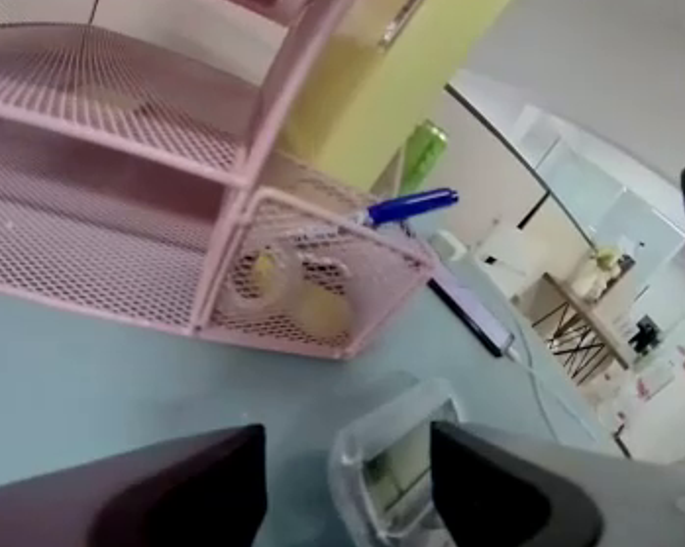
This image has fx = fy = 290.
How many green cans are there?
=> There is one green can.
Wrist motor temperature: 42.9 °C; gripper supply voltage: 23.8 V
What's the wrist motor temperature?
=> The wrist motor temperature is 42.9 °C.
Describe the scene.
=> A pink metal mesh organizer stands on a pale blue-green desk, with a clear plastic object between the dark gripper fingers in front. Other items sit further along the desk, and a bright room with a wooden-topped table is visible behind. The view is tilted.
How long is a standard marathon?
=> About 42.2 kilometres
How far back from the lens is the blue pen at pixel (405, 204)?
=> It's roughly 5.9 inches from the lens.
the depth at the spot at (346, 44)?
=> It's 6.3 inches away.
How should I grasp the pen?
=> Grip it gently by the exposed end and pull it out along its length so it doesn't catch on the mesh.
